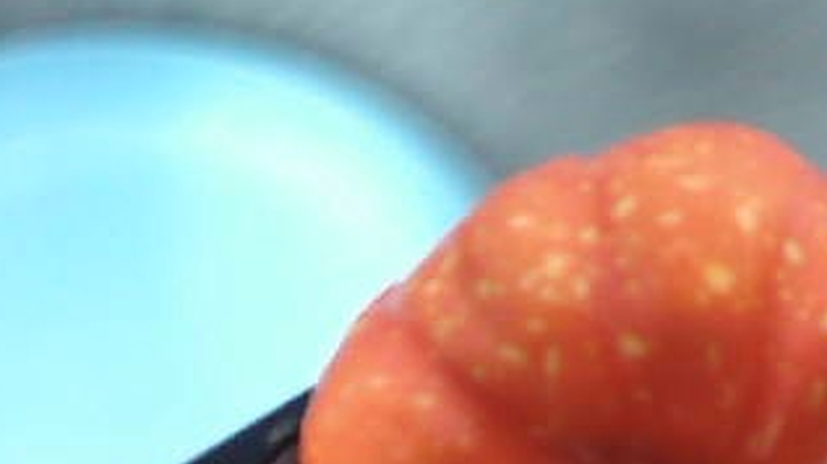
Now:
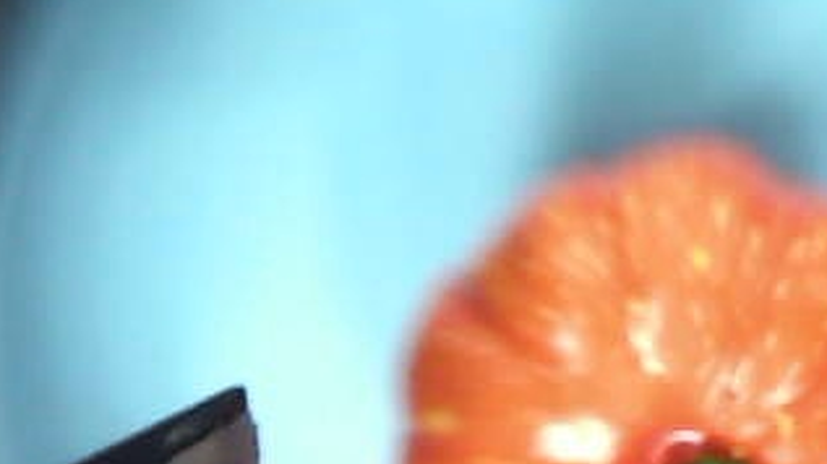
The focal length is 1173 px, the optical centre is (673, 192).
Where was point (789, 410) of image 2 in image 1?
moved
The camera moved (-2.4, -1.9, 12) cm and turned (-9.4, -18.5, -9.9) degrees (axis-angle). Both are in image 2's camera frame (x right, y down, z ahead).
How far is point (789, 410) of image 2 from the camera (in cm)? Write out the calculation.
Same point in image 1: it moved, so can't triangulate
Estimated depth ≈ 14.4 cm
